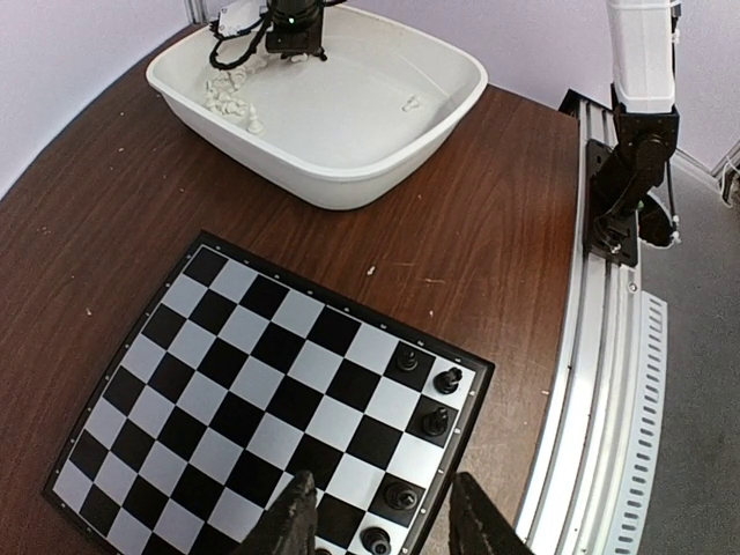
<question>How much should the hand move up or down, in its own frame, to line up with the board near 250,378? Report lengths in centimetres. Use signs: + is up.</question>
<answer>-8.5</answer>
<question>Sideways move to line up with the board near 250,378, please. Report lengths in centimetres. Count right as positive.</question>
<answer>-9.9</answer>
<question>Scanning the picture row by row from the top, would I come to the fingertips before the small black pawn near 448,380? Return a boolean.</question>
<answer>False</answer>
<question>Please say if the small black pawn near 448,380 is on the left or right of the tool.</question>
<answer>right</answer>
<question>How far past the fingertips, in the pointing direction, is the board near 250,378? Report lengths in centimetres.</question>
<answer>15.6</answer>
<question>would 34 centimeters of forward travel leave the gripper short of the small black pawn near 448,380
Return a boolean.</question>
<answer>False</answer>
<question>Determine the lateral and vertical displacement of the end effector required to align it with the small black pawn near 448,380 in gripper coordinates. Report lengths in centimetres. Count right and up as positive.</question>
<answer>4.5, -8.2</answer>
